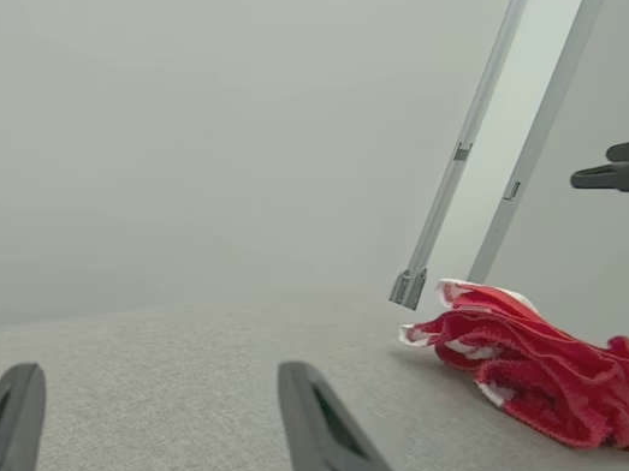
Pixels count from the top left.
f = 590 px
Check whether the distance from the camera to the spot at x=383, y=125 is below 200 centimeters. yes
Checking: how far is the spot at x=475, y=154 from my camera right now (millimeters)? 1338 millimeters.
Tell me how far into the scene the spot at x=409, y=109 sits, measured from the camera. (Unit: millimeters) Maybe 1145 millimeters.
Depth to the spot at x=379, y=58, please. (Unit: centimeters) About 103 centimeters.
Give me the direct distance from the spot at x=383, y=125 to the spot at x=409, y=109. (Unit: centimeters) They're about 7 centimeters apart.
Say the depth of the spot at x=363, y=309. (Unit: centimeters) It's 61 centimeters away.
